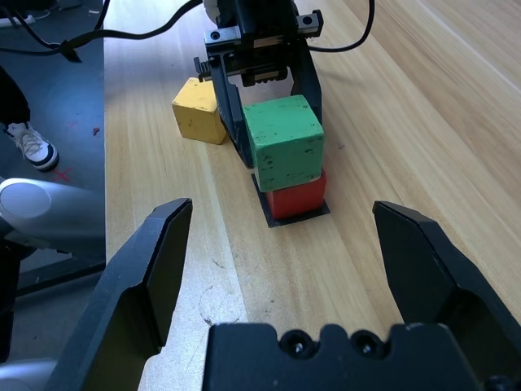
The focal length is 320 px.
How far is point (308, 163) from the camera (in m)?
0.193
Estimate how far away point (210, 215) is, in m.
0.252
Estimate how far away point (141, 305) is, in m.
0.082
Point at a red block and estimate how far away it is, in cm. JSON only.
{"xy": [296, 199], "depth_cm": 22.8}
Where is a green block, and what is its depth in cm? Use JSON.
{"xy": [283, 142], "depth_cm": 17.5}
